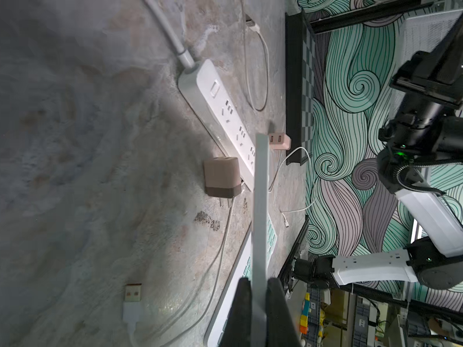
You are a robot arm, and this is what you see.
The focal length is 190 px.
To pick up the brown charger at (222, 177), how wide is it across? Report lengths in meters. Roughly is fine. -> 0.05 m
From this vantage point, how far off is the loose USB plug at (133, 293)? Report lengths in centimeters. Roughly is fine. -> 17 cm
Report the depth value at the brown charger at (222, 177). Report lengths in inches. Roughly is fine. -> 9 in
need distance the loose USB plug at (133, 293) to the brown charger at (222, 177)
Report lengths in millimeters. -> 131 mm
